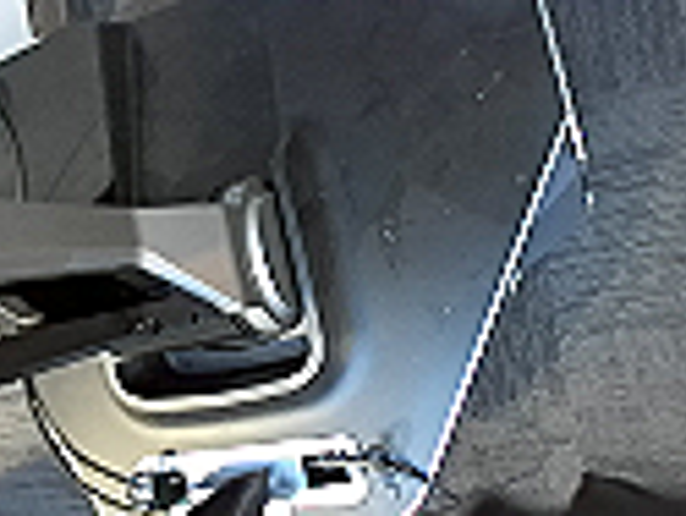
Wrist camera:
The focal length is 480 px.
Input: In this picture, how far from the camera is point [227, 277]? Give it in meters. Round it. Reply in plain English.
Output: The distance between the lens and point [227, 277] is 0.32 meters.
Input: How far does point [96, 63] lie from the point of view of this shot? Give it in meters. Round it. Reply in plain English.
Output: The distance from the camera to point [96, 63] is 0.51 meters.
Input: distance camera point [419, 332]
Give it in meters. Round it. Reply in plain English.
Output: Point [419, 332] lies at roughly 0.39 meters from the camera.
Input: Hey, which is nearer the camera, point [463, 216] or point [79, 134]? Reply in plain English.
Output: Between point [463, 216] and point [79, 134], the one more in the foreground is point [463, 216].
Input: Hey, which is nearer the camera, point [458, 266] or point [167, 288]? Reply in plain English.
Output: Comparing how far point [458, 266] and point [167, 288] are from the camera, the nearer is point [167, 288].
